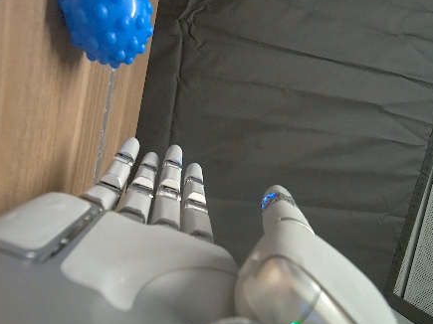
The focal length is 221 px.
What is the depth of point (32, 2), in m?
0.12
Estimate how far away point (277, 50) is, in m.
0.56
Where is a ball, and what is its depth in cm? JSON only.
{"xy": [107, 22], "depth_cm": 14.0}
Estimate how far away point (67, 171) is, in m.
0.21
